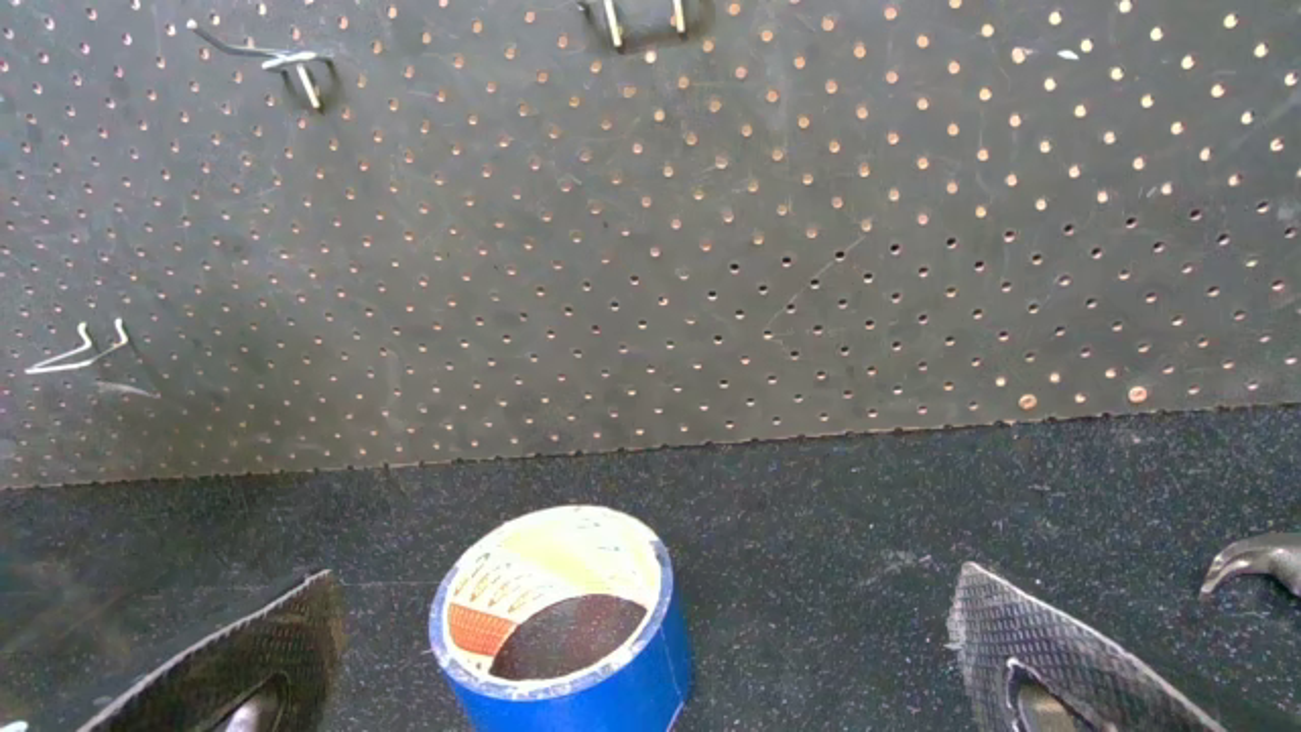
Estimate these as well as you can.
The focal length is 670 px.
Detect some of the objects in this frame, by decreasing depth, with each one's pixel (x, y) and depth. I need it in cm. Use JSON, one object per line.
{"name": "black pegboard", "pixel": [238, 236], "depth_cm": 36.6}
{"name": "metal pegboard hook", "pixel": [275, 59], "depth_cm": 31.7}
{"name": "dark metal tool", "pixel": [1277, 556], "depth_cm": 24.7}
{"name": "blue tape roll", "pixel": [643, 686], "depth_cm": 21.9}

